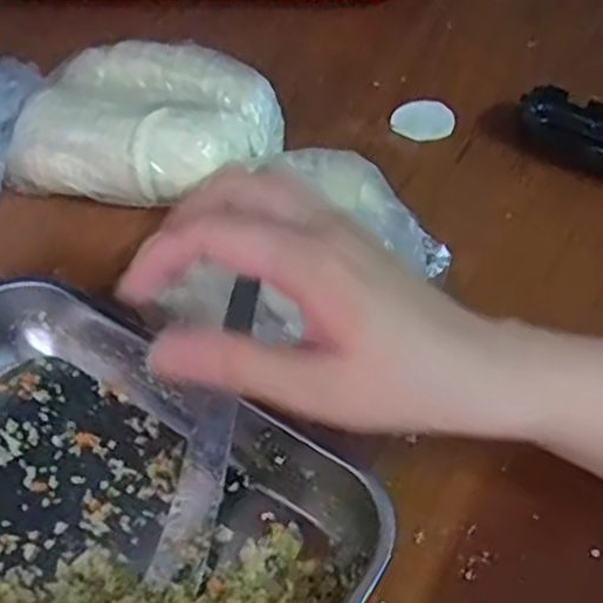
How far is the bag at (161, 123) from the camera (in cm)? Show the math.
Opposite edges: (15, 123), (284, 133)
Physical size ≈ 17.9 cm
Apparent size = √((284 - 15)² + (133 - 123)²) = 269 px
Focal length ≈ 730 px
Depth = focal length · physical size / apparent size = 730 · 17.9 / 269 = 48.6 cm
